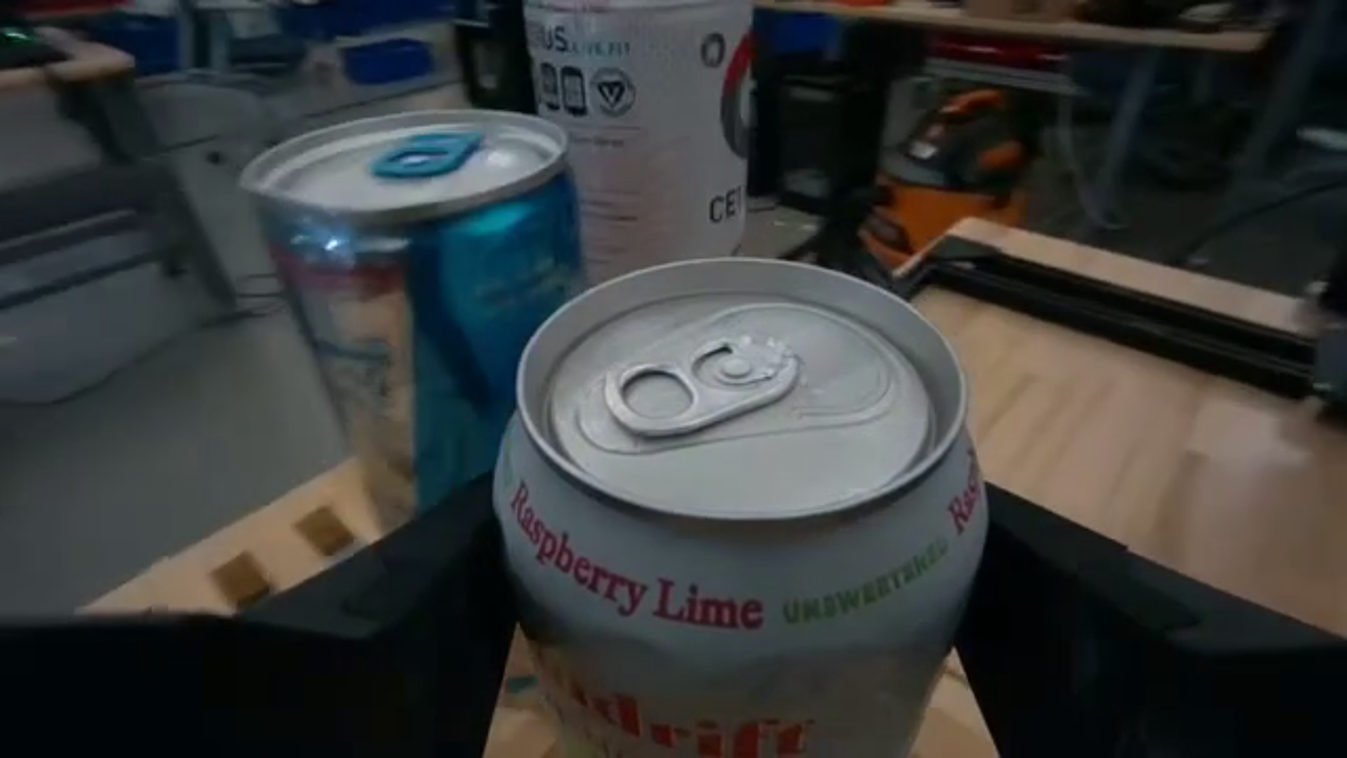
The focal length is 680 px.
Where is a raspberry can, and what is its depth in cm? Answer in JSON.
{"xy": [735, 550], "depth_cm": 7.0}
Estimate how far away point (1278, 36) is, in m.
2.140
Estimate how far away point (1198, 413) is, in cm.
52.0
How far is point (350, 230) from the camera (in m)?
0.099
